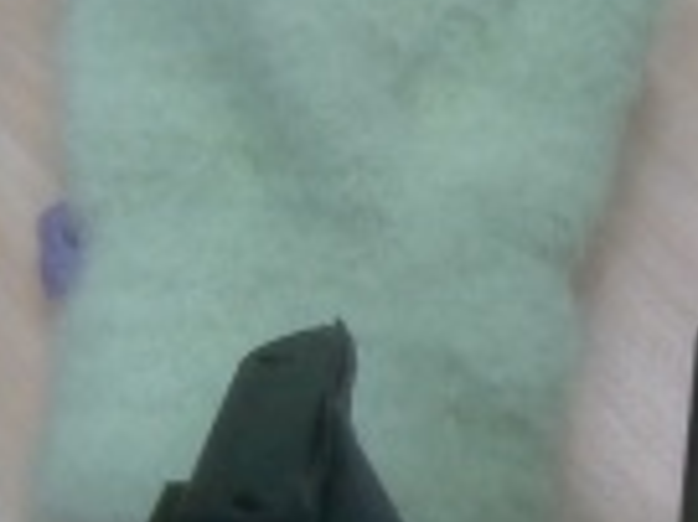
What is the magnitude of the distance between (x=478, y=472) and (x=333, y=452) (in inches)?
1.04

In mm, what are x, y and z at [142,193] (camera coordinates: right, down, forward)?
(-23, -7, 131)

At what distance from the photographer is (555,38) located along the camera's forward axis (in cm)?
12.9

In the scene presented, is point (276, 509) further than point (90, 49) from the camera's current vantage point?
No

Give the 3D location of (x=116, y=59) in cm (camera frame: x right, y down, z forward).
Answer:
(-2.7, -2.4, 13.7)

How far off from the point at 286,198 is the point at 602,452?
0.049m

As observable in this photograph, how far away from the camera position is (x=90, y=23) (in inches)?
5.54

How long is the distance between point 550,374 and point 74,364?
0.161ft

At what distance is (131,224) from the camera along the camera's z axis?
129 mm

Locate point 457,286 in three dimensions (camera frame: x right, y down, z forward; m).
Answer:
(0.011, 0.003, 0.111)

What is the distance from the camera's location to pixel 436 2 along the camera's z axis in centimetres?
13.5

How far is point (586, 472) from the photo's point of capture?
13.3cm

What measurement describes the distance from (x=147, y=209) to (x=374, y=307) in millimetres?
32

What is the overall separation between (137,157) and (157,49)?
1.4 cm

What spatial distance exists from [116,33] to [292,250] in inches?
1.50

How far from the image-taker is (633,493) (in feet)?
0.431

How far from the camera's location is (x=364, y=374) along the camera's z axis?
110 mm

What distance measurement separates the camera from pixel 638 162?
0.153 meters

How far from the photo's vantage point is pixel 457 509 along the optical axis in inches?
4.17
